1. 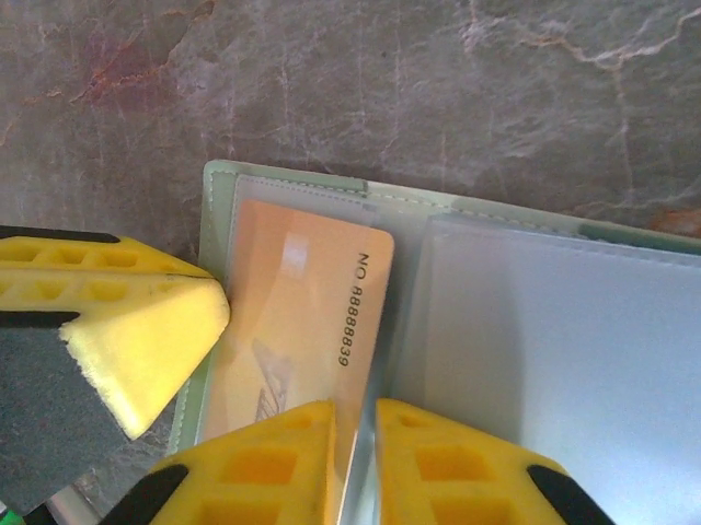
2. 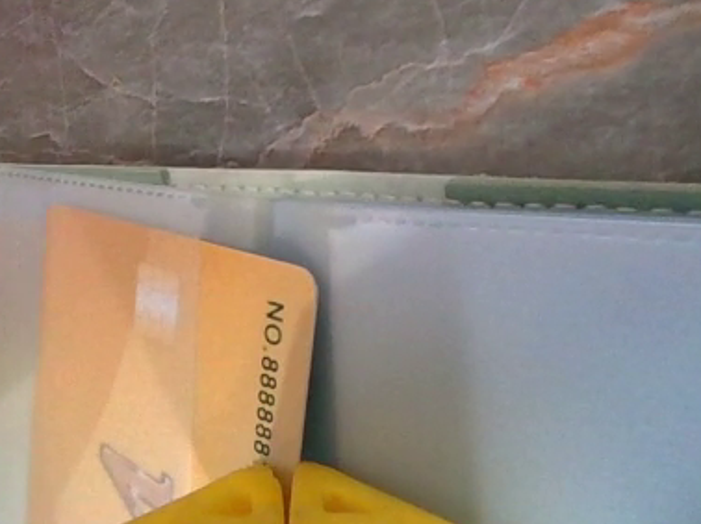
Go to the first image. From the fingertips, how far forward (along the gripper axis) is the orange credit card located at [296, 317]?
19 millimeters
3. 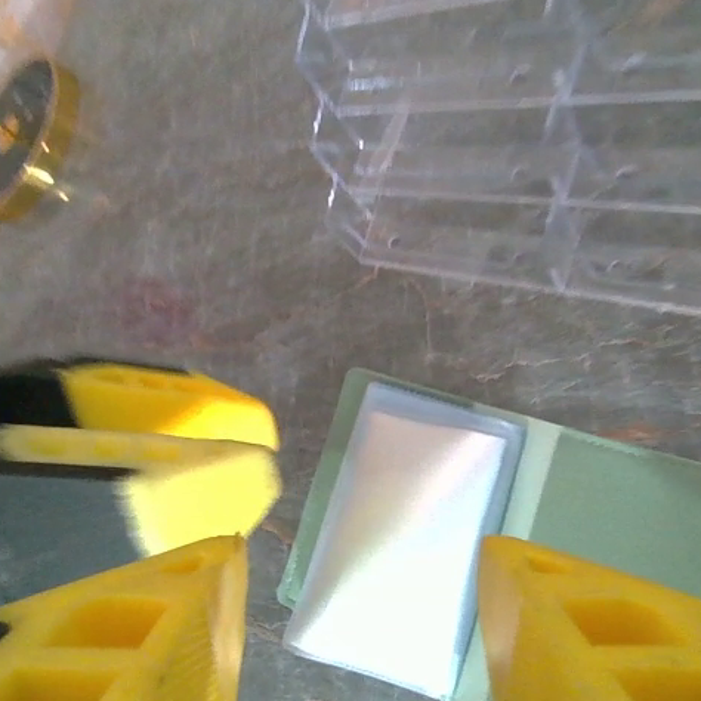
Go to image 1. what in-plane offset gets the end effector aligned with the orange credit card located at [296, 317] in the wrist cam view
15 millimeters to the left, 14 millimeters up
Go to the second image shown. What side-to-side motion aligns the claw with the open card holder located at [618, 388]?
32 millimeters to the right
